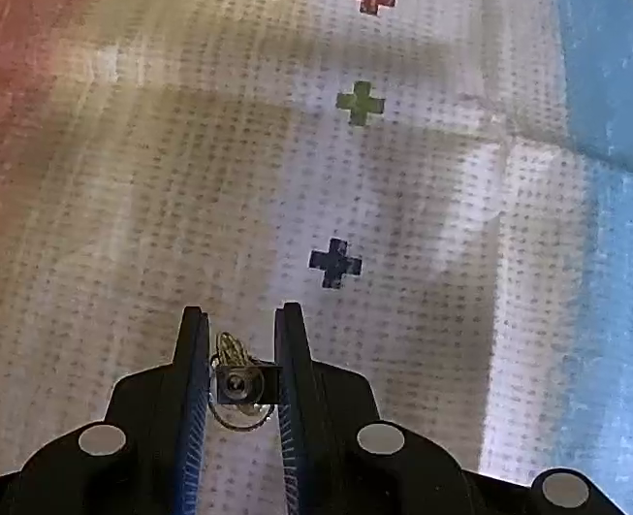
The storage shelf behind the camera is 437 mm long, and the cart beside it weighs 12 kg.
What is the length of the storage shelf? The storage shelf is 437 mm long.
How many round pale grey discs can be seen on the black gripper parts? Three discs
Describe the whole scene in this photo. A black gripper reaches in from the bottom edge, with a small dark block and thin looped wire between its jaws. Beyond it lies a creased, woven-looking pale sheet marked with a few small crosses. The sheet has a reddish area at the upper left and a blue band down the right side.
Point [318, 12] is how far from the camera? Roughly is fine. 8 in
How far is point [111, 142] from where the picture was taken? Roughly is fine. 7 in
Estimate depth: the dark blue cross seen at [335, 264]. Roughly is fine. 7 in
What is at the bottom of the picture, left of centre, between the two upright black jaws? A small dark block with a wire loop
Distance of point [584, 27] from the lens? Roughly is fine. 9 in
